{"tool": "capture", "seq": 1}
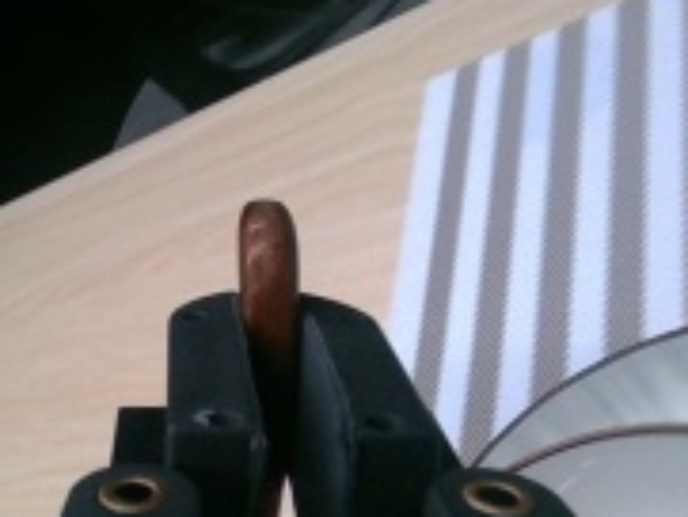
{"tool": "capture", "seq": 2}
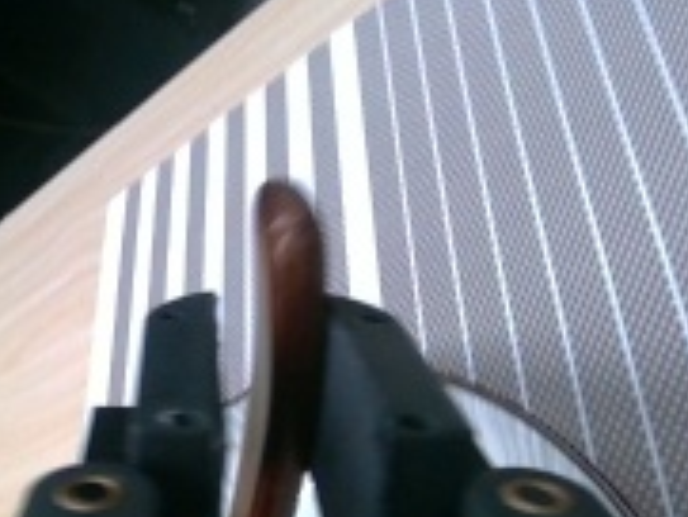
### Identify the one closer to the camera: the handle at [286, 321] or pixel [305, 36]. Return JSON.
{"estimate": "handle at [286, 321]"}

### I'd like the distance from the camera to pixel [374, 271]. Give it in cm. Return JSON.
{"estimate_cm": 25.9}

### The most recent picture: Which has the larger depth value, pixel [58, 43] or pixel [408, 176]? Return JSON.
{"estimate": "pixel [58, 43]"}

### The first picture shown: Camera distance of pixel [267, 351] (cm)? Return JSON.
{"estimate_cm": 10.1}

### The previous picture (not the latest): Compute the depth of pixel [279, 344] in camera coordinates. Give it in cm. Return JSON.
{"estimate_cm": 10.2}

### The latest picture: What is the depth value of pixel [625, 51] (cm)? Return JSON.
{"estimate_cm": 23.5}

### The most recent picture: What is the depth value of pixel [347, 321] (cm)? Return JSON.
{"estimate_cm": 9.7}

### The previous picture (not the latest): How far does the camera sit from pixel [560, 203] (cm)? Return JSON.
{"estimate_cm": 31.1}

